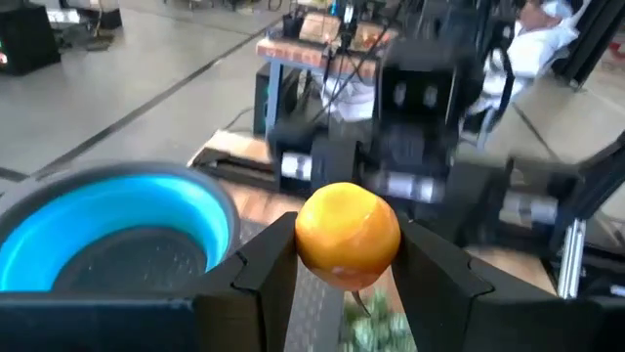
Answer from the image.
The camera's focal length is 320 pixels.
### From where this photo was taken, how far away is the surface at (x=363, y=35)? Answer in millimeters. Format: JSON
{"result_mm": 1679}

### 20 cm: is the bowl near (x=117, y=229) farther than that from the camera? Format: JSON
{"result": true}

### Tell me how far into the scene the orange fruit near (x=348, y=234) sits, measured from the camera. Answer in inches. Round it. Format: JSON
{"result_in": 3}

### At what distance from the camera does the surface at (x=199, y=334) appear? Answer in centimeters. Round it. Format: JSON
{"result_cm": 4}

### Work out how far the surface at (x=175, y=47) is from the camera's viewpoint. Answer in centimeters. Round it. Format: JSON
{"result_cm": 373}

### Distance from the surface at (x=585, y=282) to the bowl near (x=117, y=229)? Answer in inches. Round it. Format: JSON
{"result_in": 33}

